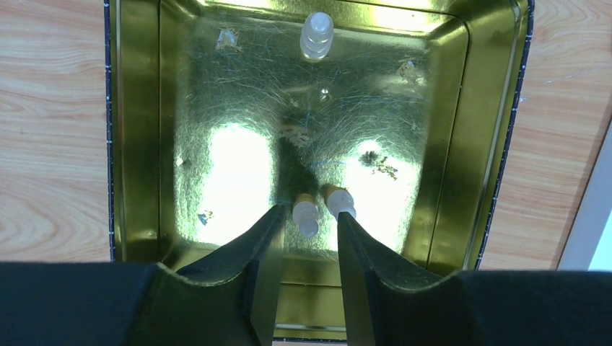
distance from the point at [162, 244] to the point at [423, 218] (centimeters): 16.1
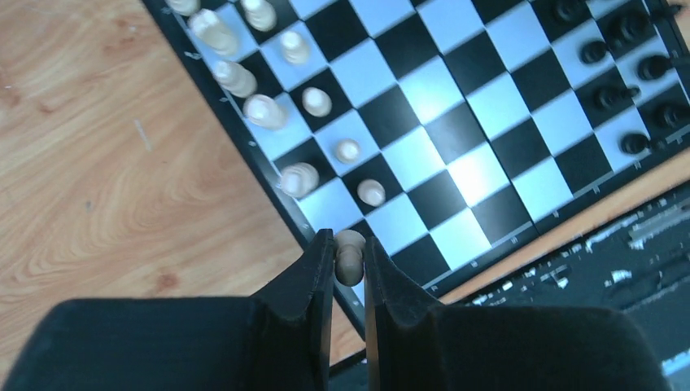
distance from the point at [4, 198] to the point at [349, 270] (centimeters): 26.5
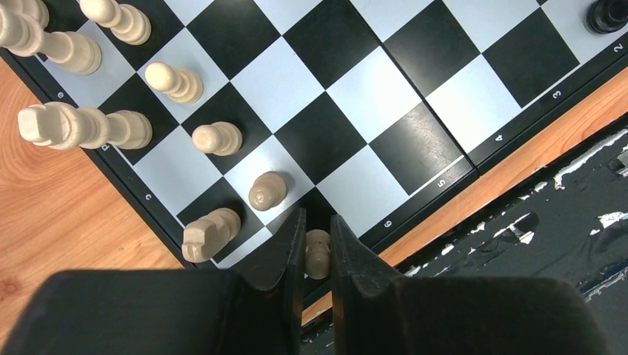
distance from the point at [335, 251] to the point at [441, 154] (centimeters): 8.1
